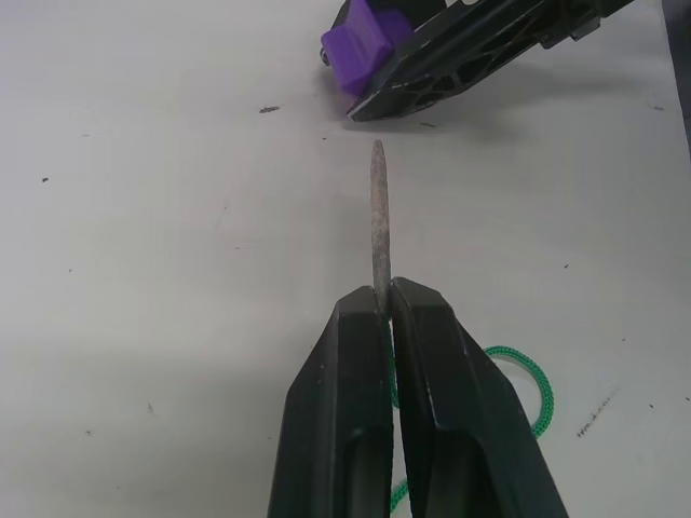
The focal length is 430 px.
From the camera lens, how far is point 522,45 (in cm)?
14.0

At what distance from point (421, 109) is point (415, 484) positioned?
13.9 cm

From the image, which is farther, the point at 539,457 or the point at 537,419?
the point at 537,419

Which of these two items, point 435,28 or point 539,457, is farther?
point 435,28

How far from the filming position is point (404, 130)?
0.175 metres

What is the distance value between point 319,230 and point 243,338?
0.149 ft

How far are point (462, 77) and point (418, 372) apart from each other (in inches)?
4.73

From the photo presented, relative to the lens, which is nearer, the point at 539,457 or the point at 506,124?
the point at 539,457

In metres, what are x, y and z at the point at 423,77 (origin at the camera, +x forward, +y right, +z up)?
(0.144, 0.026, 0.061)

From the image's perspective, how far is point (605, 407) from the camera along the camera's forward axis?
0.128 metres

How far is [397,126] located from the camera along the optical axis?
0.576 feet

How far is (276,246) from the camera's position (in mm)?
149

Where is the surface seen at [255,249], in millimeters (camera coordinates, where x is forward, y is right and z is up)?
(148, -32, 3)

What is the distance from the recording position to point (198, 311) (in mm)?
139

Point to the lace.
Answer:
(379, 220)

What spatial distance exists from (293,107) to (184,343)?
4.07 inches

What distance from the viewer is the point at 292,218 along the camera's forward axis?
6.05 inches

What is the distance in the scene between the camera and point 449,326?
74 millimetres
